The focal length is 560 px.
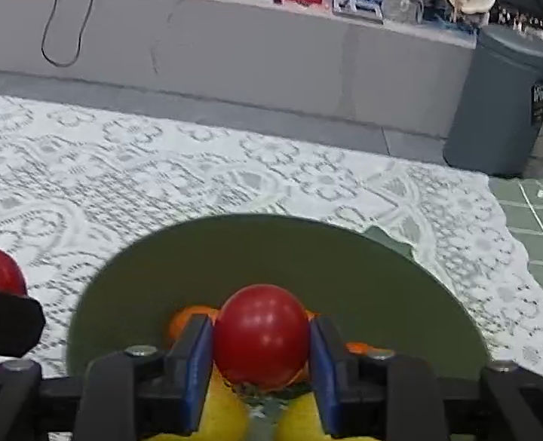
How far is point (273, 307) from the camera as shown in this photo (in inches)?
5.67

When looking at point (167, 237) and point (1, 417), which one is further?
point (167, 237)

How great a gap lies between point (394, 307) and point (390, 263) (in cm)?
2.5

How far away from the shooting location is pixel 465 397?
93 mm

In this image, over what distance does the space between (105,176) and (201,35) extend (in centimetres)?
115.8

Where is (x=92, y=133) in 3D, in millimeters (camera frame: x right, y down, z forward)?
(-177, -86, 535)

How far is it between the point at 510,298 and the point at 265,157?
0.264 meters

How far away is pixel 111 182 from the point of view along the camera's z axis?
47.1cm

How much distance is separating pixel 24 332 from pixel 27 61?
65.60 inches

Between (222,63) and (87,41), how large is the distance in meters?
0.408

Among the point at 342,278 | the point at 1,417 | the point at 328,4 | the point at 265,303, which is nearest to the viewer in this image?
the point at 1,417

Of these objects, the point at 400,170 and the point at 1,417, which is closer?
the point at 1,417

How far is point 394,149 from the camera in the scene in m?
1.562

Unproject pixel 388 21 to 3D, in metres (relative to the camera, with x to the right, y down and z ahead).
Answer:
(0.344, -0.581, 1.565)

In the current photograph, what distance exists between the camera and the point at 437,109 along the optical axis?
160.5 cm

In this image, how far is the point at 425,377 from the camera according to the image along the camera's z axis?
0.093m

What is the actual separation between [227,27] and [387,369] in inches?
59.97

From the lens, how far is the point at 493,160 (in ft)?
4.732

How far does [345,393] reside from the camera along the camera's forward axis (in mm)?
103

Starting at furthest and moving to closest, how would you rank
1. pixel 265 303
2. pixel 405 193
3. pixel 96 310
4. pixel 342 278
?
pixel 405 193, pixel 342 278, pixel 96 310, pixel 265 303

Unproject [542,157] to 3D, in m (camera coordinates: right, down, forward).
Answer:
(0.874, -0.194, 1.668)

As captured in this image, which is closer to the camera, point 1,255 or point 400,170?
point 1,255

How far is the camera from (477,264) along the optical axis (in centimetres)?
45.2
